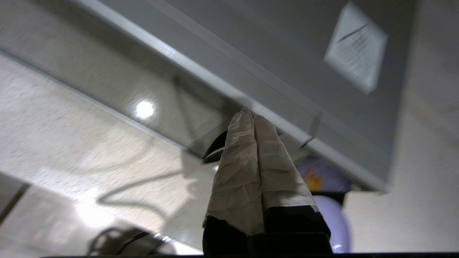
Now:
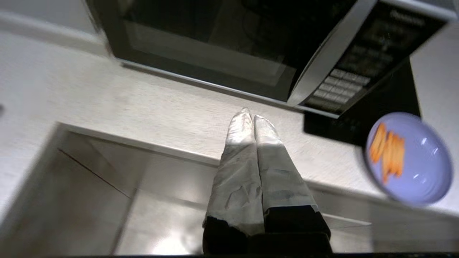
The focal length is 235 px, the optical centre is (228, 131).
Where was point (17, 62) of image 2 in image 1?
out of view
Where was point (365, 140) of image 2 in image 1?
hidden
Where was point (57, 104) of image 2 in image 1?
out of view
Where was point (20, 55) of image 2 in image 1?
out of view
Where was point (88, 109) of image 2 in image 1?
out of view
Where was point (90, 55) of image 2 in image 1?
out of view
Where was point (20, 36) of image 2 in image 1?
out of view
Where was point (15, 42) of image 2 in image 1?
out of view
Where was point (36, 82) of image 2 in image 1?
out of view
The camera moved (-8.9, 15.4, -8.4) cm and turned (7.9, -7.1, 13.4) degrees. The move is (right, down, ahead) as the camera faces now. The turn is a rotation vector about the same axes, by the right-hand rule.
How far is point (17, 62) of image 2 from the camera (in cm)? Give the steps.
Match in image 1: out of view, so can't triangulate
Depth ~ 45.3 cm
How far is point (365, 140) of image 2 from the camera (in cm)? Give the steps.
Match in image 1: hidden, so can't triangulate
Depth ~ 52.7 cm
